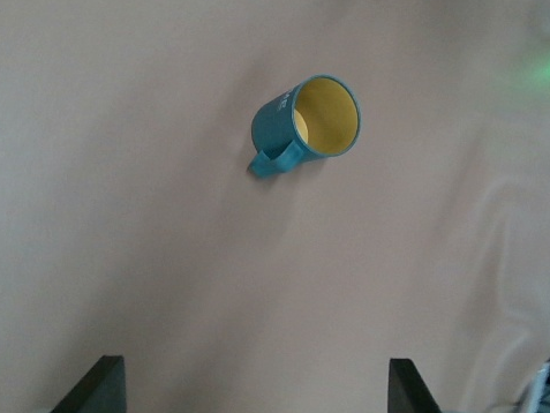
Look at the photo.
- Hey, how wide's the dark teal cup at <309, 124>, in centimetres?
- 6.7 centimetres
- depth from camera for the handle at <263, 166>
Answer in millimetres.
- 464 millimetres
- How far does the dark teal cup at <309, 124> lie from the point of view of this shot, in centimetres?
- 49.6 centimetres
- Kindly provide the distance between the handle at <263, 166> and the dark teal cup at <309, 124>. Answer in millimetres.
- 77 millimetres
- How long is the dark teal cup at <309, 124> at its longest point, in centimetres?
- 11.5 centimetres
